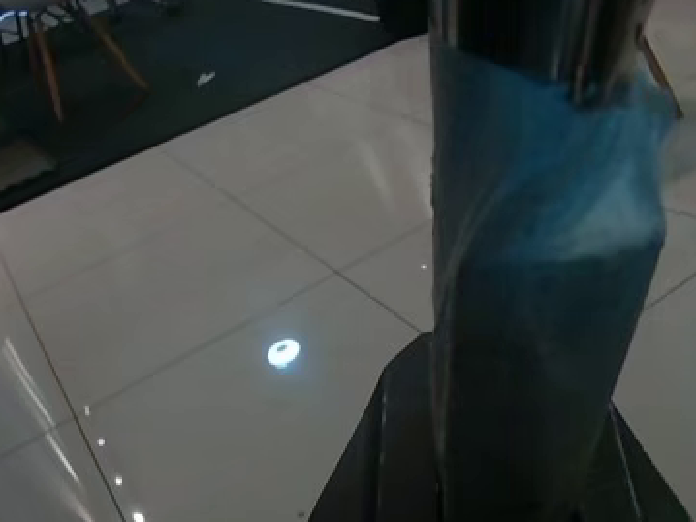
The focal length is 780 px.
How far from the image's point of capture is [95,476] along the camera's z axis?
45.89 inches

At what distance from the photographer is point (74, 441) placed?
124.7cm

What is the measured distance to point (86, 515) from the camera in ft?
3.643

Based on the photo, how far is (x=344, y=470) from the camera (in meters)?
0.076

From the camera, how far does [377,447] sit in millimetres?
76

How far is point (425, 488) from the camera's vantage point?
2.75 inches

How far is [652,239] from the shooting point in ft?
0.188

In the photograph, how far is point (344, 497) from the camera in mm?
73

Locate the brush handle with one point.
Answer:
(539,204)
